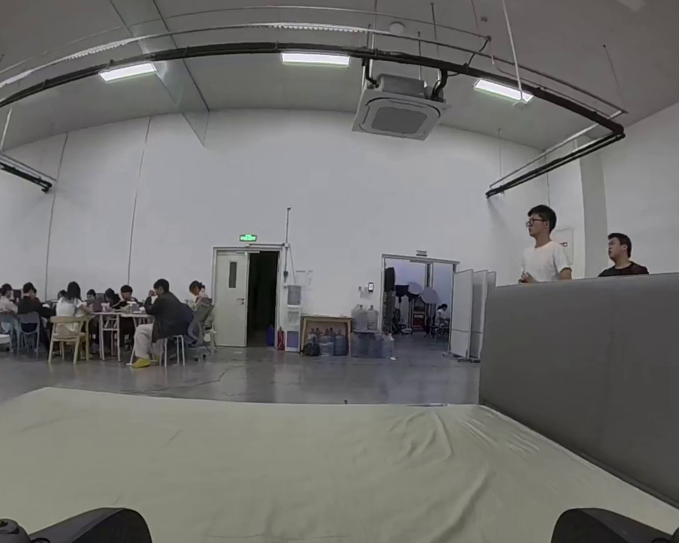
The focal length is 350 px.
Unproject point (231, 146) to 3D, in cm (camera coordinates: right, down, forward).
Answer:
(-238.3, -285.7, 752.8)

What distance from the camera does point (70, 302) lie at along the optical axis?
4.32 metres

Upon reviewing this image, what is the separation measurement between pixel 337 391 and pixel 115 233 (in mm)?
6382

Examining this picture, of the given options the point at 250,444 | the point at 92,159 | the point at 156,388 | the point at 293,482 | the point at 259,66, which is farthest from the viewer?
the point at 92,159

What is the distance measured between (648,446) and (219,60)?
7473 mm

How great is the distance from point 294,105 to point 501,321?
24.984ft

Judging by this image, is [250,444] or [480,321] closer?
[250,444]

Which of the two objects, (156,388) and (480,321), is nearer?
(156,388)

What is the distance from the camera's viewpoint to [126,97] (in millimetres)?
6406

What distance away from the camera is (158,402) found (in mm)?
1157

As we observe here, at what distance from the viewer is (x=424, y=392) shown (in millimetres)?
4050

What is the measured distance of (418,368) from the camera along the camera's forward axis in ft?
18.76

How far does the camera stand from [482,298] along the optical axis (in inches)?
261.07

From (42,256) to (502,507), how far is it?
9.78 m

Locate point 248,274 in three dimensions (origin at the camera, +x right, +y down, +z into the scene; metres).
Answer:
(-1.932, 0.028, 7.445)

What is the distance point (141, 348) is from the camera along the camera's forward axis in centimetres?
436.1

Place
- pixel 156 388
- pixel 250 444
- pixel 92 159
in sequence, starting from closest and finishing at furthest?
pixel 250 444, pixel 156 388, pixel 92 159

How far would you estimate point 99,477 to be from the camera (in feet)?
1.79

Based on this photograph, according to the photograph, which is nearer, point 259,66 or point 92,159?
point 259,66

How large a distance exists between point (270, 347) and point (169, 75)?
18.676 feet

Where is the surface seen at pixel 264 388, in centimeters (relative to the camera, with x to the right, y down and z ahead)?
(-88.3, 133.1, 390.6)

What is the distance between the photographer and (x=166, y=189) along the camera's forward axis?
23.871 feet

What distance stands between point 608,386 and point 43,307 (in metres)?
6.54
